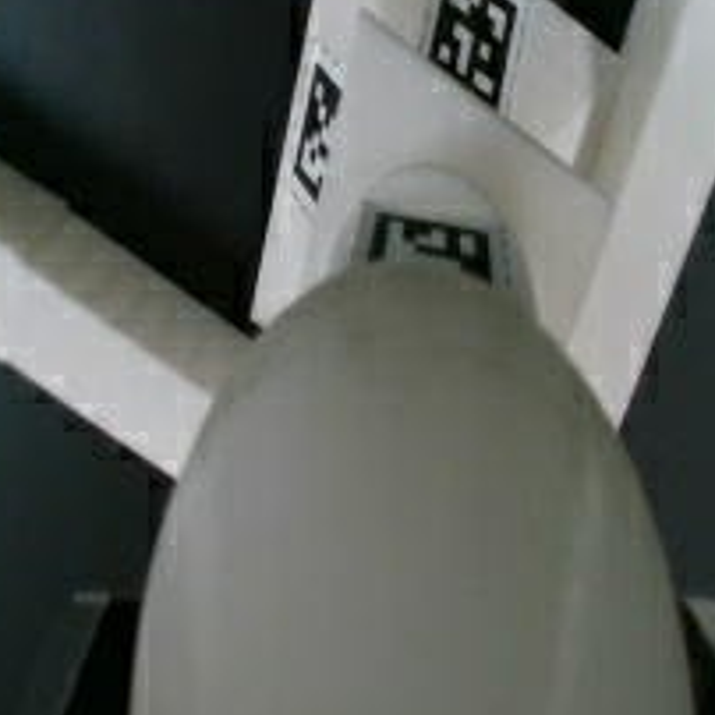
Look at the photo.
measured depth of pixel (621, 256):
14.7 cm
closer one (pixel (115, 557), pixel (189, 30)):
pixel (189, 30)
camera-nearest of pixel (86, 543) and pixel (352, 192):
pixel (352, 192)
